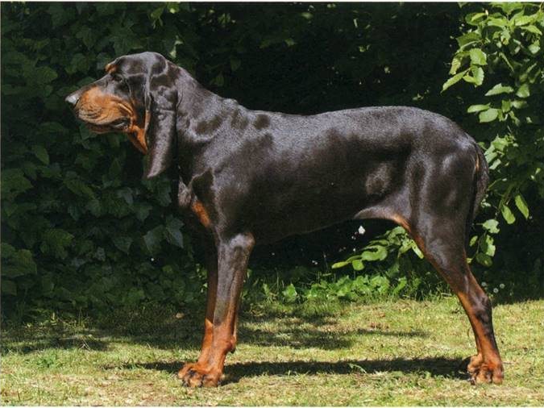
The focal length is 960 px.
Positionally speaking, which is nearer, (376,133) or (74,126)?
(376,133)

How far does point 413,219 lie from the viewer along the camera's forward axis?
5.48 m

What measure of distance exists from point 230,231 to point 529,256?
16.7 ft

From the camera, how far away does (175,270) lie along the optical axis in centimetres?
864

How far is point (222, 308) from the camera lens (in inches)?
206

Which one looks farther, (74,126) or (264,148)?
(74,126)

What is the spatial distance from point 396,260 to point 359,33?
238 centimetres

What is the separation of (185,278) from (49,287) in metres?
1.29

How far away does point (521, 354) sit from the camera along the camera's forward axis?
21.1 ft

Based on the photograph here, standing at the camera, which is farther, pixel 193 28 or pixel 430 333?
pixel 193 28

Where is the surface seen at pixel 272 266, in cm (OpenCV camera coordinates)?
(0, 65, 991)

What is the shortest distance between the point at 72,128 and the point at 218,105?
9.88 ft

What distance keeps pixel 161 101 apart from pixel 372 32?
4.45m

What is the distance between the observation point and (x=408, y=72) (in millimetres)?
9538

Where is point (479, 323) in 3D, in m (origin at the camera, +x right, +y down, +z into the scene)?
(1.16, 0.67, 5.38)

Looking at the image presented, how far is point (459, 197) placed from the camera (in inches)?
216

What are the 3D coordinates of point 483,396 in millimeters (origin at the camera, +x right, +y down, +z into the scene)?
(1142, 1036, 5167)

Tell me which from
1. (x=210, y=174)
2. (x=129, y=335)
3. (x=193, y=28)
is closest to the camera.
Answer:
(x=210, y=174)

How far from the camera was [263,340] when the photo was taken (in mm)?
7074

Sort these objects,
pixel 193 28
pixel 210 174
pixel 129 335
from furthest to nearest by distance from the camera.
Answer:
pixel 193 28 → pixel 129 335 → pixel 210 174

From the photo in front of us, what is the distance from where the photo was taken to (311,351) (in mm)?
6598

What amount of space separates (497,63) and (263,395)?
3.99 metres

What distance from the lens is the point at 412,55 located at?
30.3 ft
